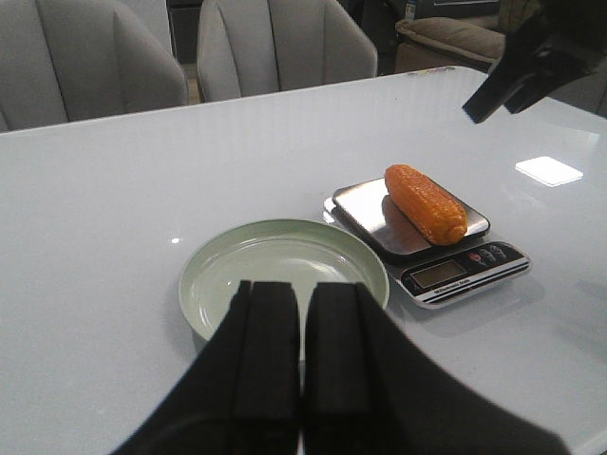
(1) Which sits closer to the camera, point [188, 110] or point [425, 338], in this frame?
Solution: Point [425, 338].
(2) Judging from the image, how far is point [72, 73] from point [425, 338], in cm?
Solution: 97.0 centimeters.
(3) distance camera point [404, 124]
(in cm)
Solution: 83.2 centimeters.
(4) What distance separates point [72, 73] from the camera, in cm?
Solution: 102.7 centimeters.
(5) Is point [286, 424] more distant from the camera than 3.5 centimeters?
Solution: Yes.
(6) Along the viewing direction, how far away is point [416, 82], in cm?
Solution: 102.7 centimeters.
